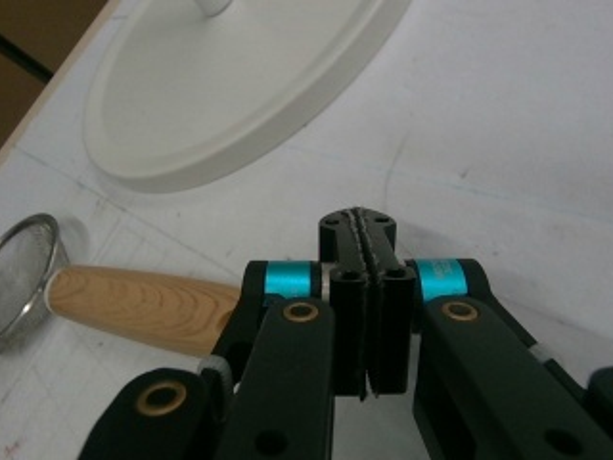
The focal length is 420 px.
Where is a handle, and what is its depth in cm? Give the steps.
Location: (138, 307)
Edge pixels: (134, 338), (147, 272)
Size in the image = √((147 − 134)² + (338 − 272)²) = 67 px
Actual size ≈ 2.2 cm
Depth = focal length × actual size ÷ size in the image = 420 × 2.2 ÷ 67 = 13.8 cm
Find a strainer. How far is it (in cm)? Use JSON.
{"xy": [6, 278], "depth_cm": 22.8}
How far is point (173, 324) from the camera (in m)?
0.12
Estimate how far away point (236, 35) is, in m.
0.19
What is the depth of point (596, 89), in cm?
10.3
